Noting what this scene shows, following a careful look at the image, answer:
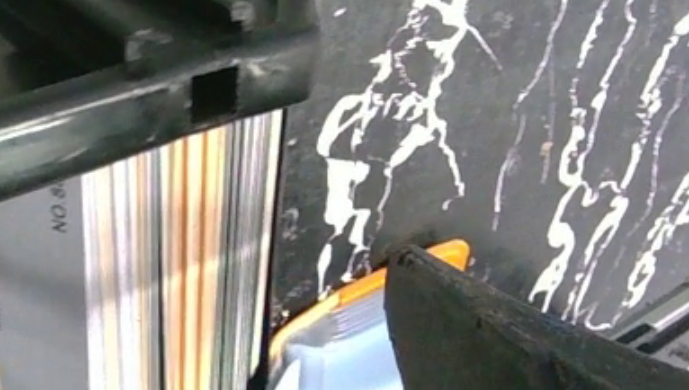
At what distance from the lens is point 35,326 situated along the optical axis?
0.452 feet

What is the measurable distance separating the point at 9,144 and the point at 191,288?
0.227 ft

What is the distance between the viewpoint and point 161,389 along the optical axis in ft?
0.511

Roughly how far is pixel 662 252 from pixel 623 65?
0.618 feet

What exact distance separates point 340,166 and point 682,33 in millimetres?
196

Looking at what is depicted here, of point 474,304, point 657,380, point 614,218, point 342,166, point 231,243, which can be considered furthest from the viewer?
point 614,218

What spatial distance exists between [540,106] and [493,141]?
2.5 centimetres

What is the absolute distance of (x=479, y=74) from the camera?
0.275 m

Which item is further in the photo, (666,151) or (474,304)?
(666,151)

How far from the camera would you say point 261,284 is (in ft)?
0.545

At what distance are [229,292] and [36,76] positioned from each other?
0.074 metres

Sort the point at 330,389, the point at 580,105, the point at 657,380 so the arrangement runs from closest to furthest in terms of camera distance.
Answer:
the point at 657,380 < the point at 330,389 < the point at 580,105

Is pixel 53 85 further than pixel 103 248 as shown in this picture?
No

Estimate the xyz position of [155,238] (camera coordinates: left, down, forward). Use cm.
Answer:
(3.4, 0.8, 13.6)

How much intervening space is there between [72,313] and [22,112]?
0.190ft

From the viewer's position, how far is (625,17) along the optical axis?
325mm

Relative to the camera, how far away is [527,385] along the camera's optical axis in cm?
9.8

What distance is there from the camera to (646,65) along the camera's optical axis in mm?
358

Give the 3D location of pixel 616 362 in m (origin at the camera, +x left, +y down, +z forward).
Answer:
(-0.030, 0.019, 0.098)

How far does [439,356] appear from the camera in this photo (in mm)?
126

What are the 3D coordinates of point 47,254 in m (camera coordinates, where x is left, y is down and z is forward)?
(0.051, 0.010, 0.128)

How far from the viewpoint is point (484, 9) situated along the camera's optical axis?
0.851 feet

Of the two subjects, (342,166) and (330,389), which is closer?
(342,166)
